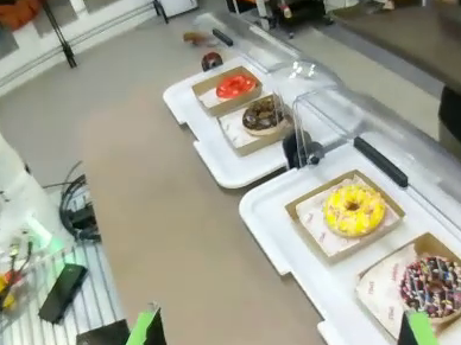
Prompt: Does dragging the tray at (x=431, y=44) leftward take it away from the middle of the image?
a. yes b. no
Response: b

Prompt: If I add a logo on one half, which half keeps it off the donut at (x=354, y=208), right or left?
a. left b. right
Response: a

